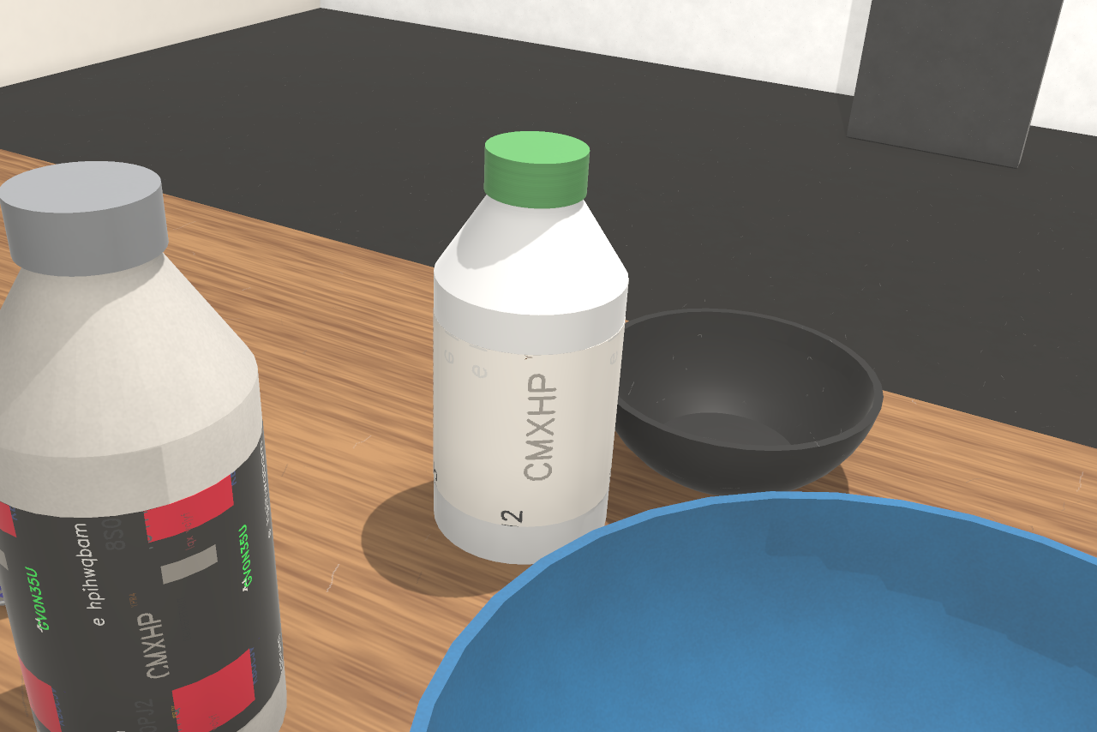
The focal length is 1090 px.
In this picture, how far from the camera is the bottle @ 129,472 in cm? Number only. 21.6
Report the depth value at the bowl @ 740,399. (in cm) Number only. 42.9
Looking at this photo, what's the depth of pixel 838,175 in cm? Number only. 271.1
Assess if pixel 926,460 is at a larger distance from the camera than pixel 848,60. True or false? False.
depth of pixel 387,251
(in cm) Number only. 215.3
